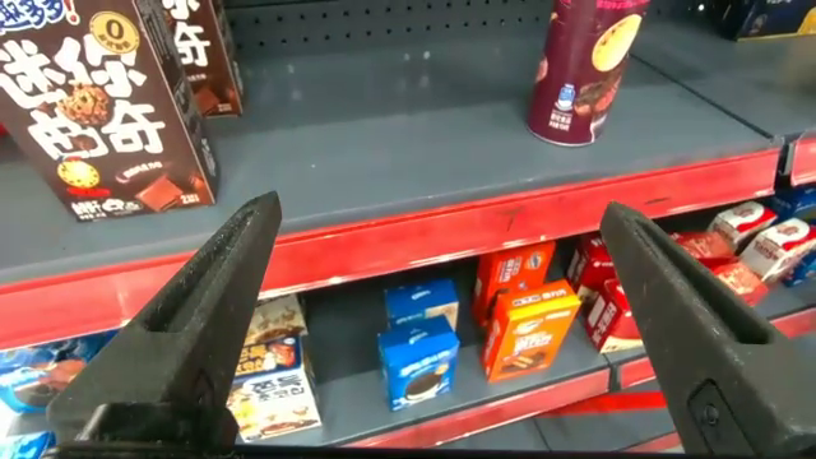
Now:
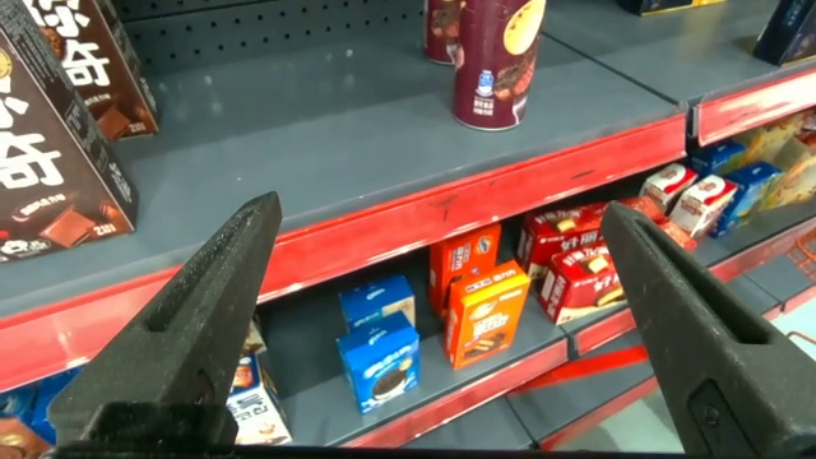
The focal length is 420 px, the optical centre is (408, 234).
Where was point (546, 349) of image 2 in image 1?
[586, 377]
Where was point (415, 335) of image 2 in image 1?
[455, 341]
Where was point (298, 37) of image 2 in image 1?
[379, 35]
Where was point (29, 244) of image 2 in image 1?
[125, 204]
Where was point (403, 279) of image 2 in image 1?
[450, 284]
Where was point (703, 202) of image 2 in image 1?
[781, 246]
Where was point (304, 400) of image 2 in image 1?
[338, 388]
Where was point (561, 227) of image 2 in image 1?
hidden
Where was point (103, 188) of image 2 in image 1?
[195, 160]
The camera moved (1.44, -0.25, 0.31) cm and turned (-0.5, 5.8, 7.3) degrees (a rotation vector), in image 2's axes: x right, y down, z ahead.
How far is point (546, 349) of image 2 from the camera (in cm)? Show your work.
Match in image 1: (586, 377)
Lens distortion: small
With the camera's turn undone = (586, 377) rotated by (0.5, -5.8, -7.3) degrees = (553, 347)
Disparity in x = 553 - 546 = 7 px, too small to triangulate
Estimated depth ≈ 68.3 cm
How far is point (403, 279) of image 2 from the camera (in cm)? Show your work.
Match in image 1: (450, 284)
Lens distortion: small
With the camera's turn undone = (450, 284) rotated by (0.5, -5.8, -7.3) degrees = (413, 277)
Disparity in x = 413 - 403 = 10 px
Pixels from centre = 413 - 408 = 5 px
Depth = (focal length * move right - pixels from centre * move ahead) / disparity = (420 * 1.44 - 5 * 0.31) / 10 = (604.8 - 1.55) / 10 = 603.25 / 10 = 60.3 cm
